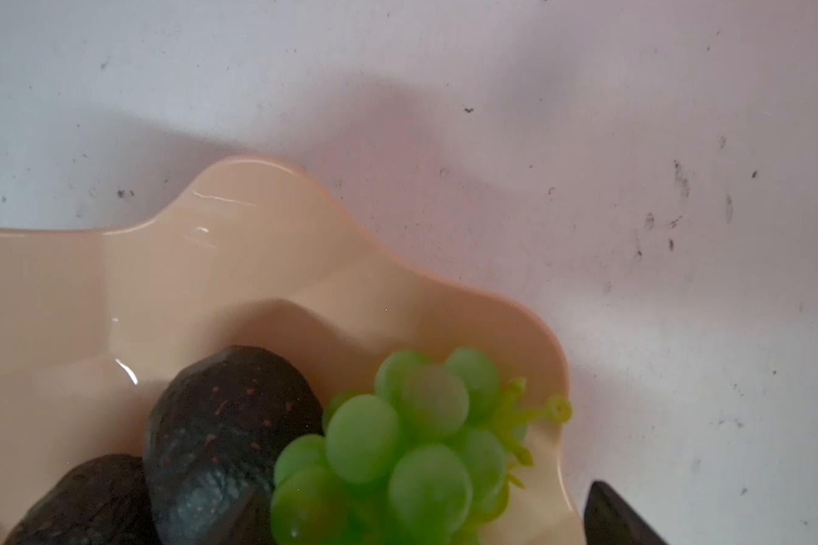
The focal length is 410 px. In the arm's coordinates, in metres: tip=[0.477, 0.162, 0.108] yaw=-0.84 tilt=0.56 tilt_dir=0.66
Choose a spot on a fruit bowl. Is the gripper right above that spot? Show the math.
Fruit bowl: pixel (46, 330)
Going straight down, the gripper lands at: (417, 505)
Error right in the image ≈ -0.124 m
Error up in the image ≈ 0.036 m
Image right, in the arm's axes = (cos(yaw), sin(yaw)) = (cos(-0.84), sin(-0.84)) = (0.667, -0.745)
Image up, in the arm's axes = (-sin(yaw), cos(yaw)) = (0.745, 0.667)
Move = error right × image right + error up × image up = -0.124 × (0.667, -0.745) + 0.036 × (0.745, 0.667) = (-0.056, 0.116) m
New position = tip + move = (0.477, 0.162) + (-0.056, 0.116) = (0.421, 0.278) m
Distance to move = √((-0.056)² + 0.116²) = 0.129 m
Lined up (within 0.02 m)? 0.129 ≥ 0.02, so no
